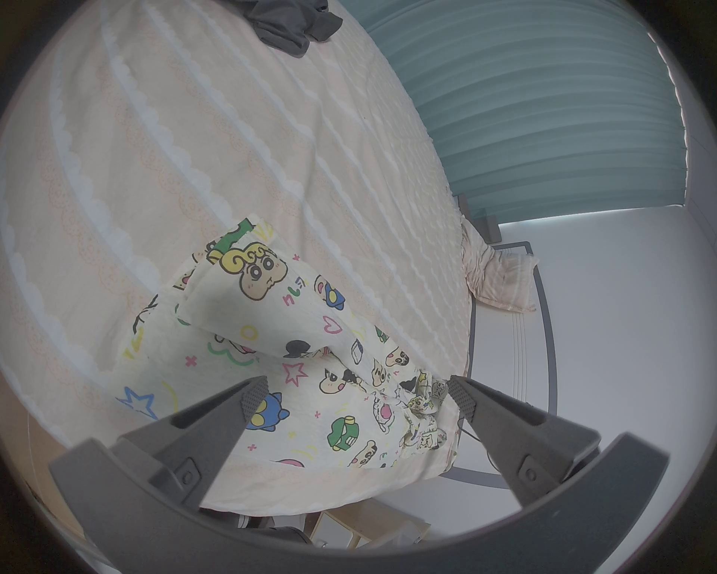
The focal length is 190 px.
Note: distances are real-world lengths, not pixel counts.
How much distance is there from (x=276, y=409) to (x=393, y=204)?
377 millimetres

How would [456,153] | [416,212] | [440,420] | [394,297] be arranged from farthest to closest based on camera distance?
[456,153], [440,420], [416,212], [394,297]

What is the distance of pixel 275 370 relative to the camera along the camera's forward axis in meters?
0.145

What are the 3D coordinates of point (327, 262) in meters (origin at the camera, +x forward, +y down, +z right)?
(0.223, -0.029, -0.035)

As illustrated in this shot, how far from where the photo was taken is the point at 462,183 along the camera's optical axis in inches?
51.57

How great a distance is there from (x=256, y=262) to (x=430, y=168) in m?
0.833

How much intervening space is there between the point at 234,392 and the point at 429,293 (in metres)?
0.476

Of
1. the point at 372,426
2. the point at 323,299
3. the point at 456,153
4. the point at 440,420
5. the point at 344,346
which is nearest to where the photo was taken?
the point at 344,346

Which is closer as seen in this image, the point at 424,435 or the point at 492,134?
the point at 424,435

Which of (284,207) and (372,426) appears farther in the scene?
(372,426)

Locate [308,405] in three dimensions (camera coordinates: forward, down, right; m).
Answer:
(0.166, 0.115, -0.048)

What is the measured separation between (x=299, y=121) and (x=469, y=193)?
1.640 meters

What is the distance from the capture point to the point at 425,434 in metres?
0.351

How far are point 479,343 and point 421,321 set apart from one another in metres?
0.756

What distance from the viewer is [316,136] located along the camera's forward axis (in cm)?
21.9

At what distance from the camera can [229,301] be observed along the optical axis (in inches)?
4.23

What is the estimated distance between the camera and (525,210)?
48.17 inches

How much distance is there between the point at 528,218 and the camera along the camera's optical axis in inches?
48.60

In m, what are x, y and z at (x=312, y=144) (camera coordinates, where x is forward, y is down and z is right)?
(0.212, -0.184, -0.058)

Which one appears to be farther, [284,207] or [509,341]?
[509,341]

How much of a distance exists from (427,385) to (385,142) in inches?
21.42

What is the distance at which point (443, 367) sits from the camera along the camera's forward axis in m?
0.546

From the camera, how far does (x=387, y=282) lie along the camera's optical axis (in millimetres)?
322
